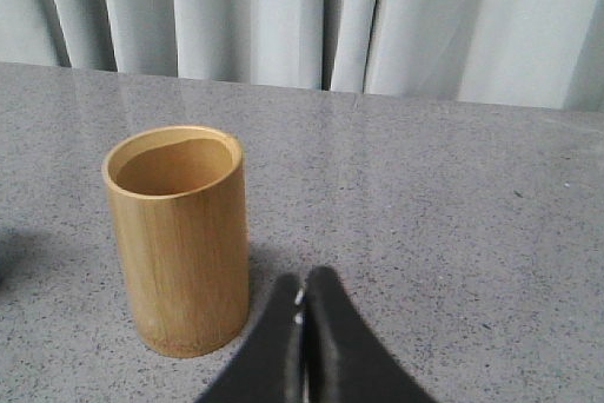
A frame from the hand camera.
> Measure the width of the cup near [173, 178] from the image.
Maybe 75 mm.
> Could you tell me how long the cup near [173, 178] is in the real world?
Estimated 146 mm.
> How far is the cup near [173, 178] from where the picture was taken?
387 mm.
